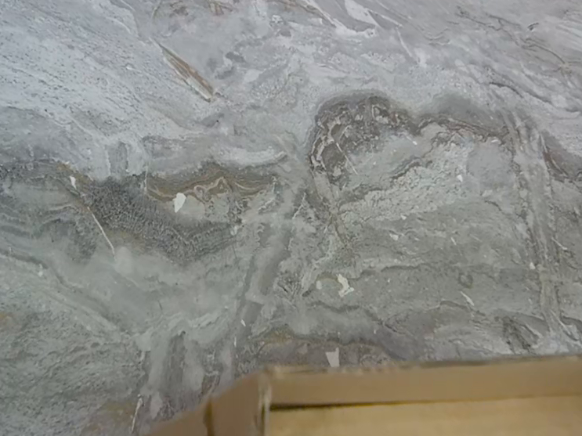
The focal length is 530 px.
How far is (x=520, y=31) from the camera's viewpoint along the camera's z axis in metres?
0.576

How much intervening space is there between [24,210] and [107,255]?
49 millimetres

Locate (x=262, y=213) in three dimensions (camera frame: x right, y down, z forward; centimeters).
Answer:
(-2.0, -0.2, 34.3)

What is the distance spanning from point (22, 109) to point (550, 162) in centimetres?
44.5

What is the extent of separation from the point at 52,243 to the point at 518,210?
366 mm

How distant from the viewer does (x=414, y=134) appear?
438 millimetres

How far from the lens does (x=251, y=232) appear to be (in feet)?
1.095

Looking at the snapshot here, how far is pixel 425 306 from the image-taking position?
1.220 feet

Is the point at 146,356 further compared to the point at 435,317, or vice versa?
the point at 435,317

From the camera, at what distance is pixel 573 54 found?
0.604 metres

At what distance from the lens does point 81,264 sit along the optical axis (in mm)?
278

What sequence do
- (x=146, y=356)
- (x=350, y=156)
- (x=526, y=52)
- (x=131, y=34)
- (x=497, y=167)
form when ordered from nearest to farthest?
(x=146, y=356), (x=131, y=34), (x=350, y=156), (x=497, y=167), (x=526, y=52)

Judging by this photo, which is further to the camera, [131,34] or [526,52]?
[526,52]

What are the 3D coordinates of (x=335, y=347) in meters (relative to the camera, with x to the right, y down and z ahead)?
(0.026, 0.075, 0.328)

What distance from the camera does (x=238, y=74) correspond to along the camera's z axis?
38.1 centimetres

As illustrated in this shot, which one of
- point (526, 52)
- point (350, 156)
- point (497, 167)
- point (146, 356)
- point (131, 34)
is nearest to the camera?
point (146, 356)

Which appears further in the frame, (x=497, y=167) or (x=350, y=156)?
(x=497, y=167)

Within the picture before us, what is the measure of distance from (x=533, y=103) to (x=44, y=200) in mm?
456

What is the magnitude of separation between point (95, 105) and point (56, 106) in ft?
0.077

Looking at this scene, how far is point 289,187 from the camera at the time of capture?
14.22 inches

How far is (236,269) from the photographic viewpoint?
31.9cm

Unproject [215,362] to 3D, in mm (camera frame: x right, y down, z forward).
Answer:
(-43, 75, 291)

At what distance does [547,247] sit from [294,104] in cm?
24.1
